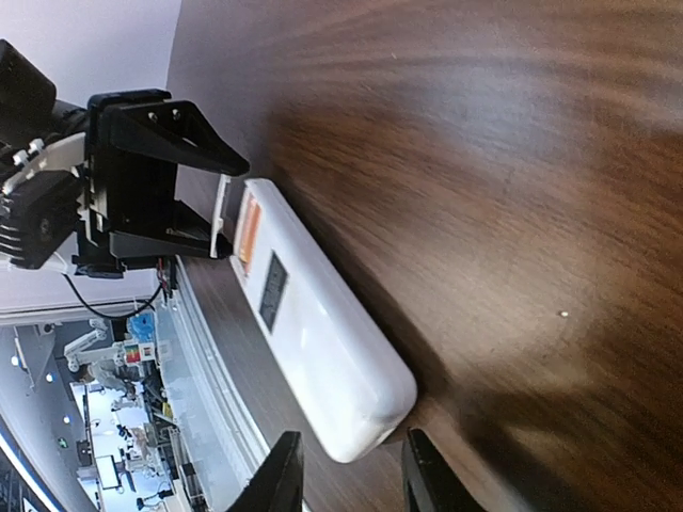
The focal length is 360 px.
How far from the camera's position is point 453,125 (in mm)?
93

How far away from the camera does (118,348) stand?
1208 millimetres

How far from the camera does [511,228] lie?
8.2 cm

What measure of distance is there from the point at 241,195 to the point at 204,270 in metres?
0.134

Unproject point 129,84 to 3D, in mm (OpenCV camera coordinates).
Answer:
(-389, -303, 521)

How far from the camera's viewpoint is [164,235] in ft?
0.665

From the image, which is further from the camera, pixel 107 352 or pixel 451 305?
pixel 107 352

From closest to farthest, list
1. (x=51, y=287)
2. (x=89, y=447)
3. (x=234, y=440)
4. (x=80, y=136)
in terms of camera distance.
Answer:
(x=80, y=136)
(x=234, y=440)
(x=51, y=287)
(x=89, y=447)

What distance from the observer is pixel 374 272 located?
0.125m

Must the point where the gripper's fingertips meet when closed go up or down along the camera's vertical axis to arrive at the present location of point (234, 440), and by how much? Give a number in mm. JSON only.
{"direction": "down", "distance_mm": 118}

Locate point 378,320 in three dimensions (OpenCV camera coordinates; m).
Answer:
(0.011, 0.023, 0.125)

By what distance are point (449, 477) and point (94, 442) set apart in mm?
4175

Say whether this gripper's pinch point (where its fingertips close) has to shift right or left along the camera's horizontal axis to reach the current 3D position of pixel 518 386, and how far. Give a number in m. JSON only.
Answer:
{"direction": "right", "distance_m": 0.042}

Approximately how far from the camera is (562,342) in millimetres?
72

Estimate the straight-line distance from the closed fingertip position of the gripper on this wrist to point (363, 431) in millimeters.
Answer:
15

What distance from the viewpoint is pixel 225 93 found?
9.83 inches

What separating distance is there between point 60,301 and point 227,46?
71.7 cm

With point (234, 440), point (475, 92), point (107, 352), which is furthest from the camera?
point (107, 352)

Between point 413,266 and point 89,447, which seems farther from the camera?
point 89,447

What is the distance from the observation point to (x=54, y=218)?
0.139 metres

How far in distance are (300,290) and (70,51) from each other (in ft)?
2.169

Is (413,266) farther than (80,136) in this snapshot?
No

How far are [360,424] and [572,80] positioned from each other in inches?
4.40

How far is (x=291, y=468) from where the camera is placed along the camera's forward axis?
0.244 ft

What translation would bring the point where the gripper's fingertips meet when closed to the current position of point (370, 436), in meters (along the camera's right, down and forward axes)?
(0.006, 0.005, 0.015)

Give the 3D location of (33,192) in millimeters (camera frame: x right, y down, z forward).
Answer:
(-142, -28, 120)

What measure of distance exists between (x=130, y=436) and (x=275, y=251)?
3853 mm
